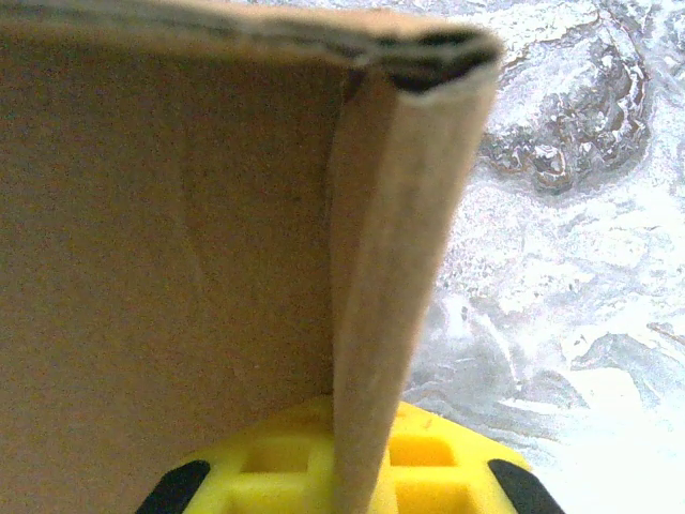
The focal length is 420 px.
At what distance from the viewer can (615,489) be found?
0.507 feet

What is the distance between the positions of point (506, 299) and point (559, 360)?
31 mm

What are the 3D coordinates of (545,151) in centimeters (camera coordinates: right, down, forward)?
(9.2, -4.8, 19.0)

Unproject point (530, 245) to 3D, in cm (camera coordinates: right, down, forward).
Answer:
(7.8, -0.5, 17.5)

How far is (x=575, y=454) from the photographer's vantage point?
155 millimetres

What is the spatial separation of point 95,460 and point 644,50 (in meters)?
0.30

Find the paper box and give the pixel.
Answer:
(162, 214)

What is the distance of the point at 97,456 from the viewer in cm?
11.3

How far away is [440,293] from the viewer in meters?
0.16

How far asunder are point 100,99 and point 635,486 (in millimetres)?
212

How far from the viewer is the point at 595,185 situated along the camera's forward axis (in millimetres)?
190

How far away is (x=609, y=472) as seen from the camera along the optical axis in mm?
156

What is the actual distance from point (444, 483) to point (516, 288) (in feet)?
0.41

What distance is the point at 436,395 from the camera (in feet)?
0.49

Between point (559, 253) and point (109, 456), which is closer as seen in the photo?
point (109, 456)

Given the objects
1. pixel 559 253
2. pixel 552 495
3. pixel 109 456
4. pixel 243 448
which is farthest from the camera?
pixel 559 253

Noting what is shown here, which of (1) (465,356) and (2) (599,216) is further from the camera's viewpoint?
(2) (599,216)

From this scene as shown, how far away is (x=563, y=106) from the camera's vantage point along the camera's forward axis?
0.20 meters
